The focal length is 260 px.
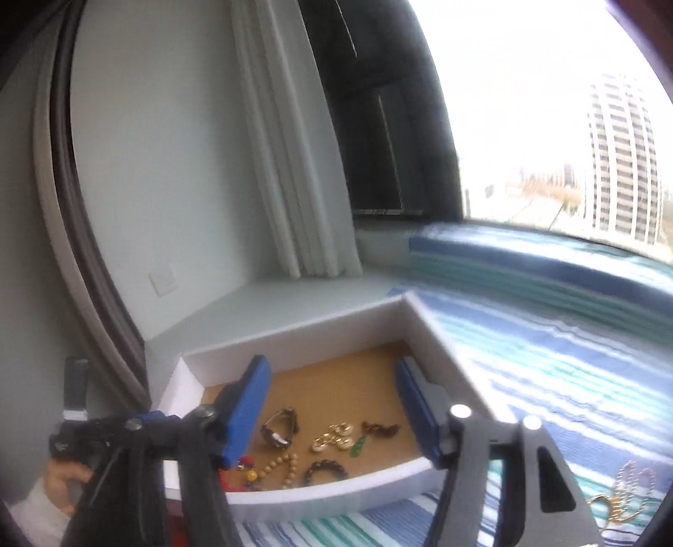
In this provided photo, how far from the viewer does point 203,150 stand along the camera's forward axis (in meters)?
0.744

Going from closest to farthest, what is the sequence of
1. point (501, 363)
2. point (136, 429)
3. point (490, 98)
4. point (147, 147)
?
point (136, 429) < point (501, 363) < point (490, 98) < point (147, 147)

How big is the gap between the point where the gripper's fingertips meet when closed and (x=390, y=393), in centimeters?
30.3

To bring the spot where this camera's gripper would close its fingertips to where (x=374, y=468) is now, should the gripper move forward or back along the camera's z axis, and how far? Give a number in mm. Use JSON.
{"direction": "forward", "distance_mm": 146}

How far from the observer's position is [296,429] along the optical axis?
352 millimetres

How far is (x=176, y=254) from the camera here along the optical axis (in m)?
0.786

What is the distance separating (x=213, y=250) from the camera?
34.13 inches

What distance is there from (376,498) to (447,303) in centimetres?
47.6

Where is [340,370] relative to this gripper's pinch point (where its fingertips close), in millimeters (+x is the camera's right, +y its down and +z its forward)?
(11, 112, 329)

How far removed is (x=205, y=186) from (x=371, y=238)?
0.613 m

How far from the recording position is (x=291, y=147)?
0.679 meters

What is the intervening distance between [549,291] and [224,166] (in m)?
1.062

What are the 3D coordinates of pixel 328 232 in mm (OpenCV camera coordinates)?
(-14, -172, 771)

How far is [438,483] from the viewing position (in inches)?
7.80

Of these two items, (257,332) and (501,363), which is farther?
(257,332)

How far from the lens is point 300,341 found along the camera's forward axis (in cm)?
45.8

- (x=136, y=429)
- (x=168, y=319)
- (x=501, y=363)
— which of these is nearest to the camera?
(x=136, y=429)

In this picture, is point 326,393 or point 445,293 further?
point 445,293

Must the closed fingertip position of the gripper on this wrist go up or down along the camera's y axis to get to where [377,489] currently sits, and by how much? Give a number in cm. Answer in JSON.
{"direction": "down", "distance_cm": 14.2}

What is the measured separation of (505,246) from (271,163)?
70.2 centimetres

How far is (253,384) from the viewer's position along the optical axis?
0.340ft

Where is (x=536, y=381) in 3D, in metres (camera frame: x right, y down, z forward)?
(0.334, 0.151, 0.308)

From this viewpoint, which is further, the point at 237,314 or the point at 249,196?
the point at 249,196

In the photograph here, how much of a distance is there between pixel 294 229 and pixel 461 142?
0.592 metres

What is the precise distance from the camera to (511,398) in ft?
0.995

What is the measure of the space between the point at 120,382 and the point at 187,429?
835 mm

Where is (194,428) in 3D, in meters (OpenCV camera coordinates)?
(-0.048, 0.048, 0.070)
